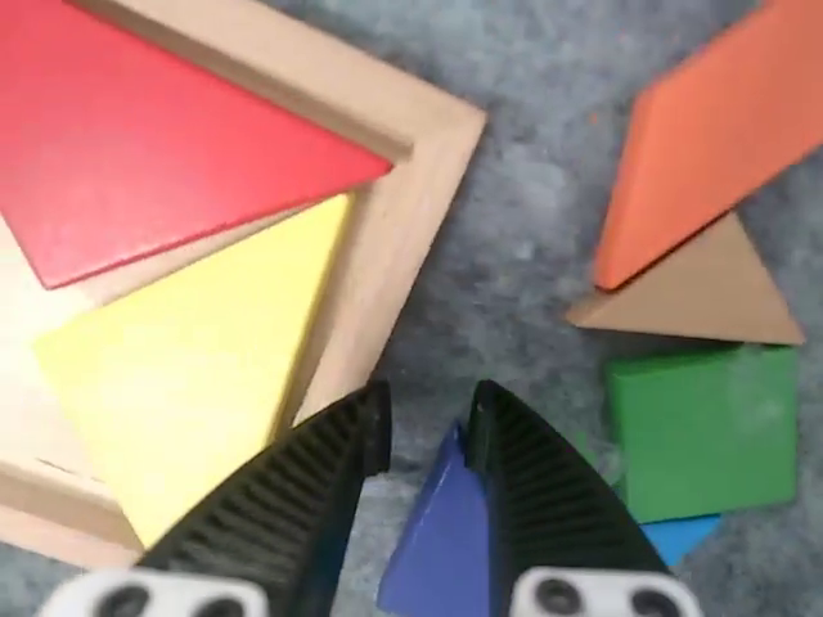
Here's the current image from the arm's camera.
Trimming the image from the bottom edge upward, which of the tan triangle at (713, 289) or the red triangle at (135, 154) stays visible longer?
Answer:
the red triangle
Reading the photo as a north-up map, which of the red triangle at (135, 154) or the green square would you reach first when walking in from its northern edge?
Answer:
the red triangle
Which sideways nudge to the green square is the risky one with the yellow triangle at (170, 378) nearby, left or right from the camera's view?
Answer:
left
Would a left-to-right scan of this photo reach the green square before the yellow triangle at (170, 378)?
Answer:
no
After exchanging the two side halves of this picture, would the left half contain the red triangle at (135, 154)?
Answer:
no
